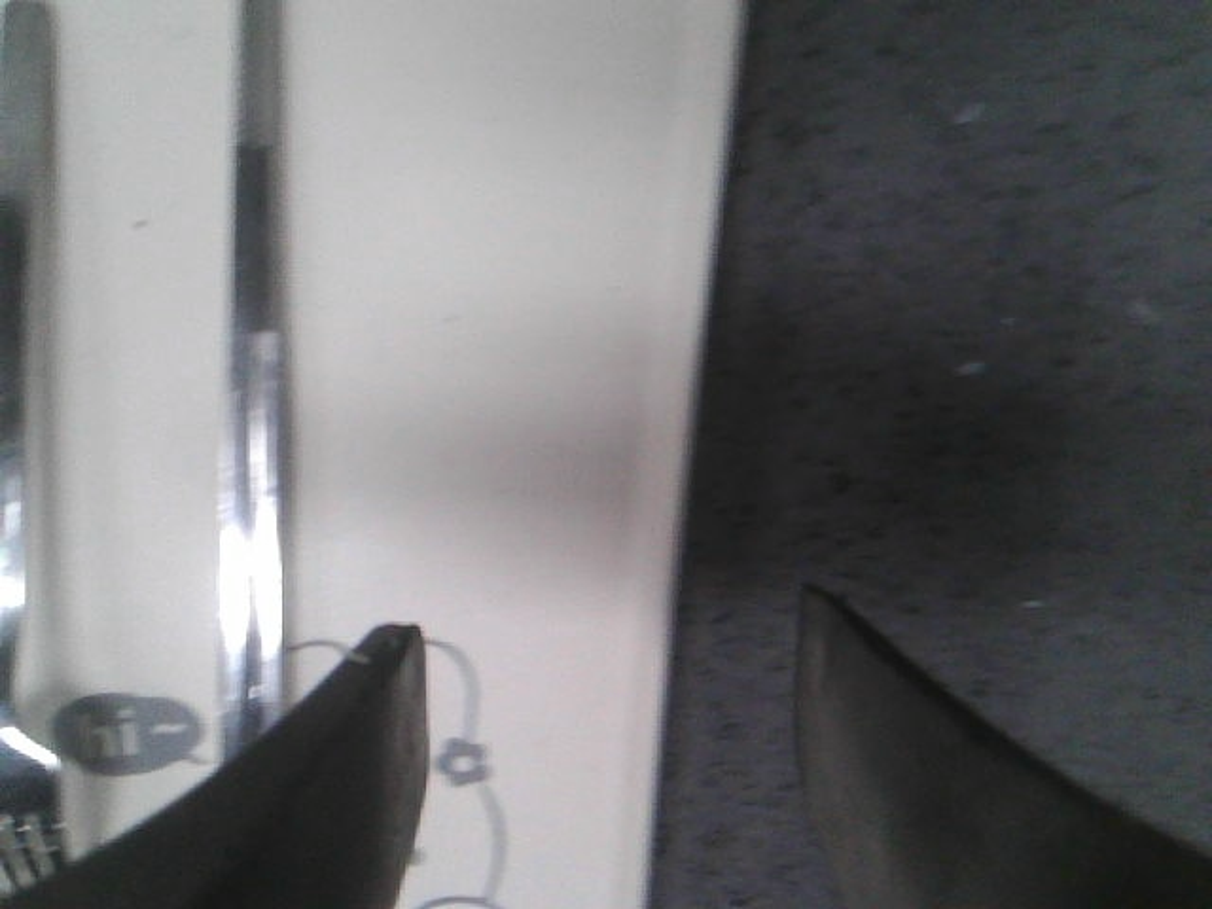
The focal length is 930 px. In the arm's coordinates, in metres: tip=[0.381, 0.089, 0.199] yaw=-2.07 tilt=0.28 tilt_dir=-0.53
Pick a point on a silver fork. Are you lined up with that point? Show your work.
Silver fork: pixel (31, 819)
Going straight down, the gripper lands at: (616, 553)
Gap right in the picture: about -0.120 m
Gap up in the picture: about -0.048 m
Picture right, in the arm's axes = (cos(yaw), sin(yaw)) = (cos(-2.07), sin(-2.07)) = (-0.479, -0.878)
Picture up, in the arm's axes = (-sin(yaw), cos(yaw)) = (0.878, -0.479)
Move = gap right * picture right + gap up * picture up = -0.120 * (-0.479, -0.878) + (-0.048) * (0.878, -0.479) = (0.015, 0.128) m
Goal = tip + move = (0.381, 0.089) + (0.015, 0.128) = (0.396, 0.217) m
Length of the move = sqrt(0.015^2 + 0.128^2) = 0.129 m
Lined up (within 0.02 m)? 0.129 >= 0.02, so no
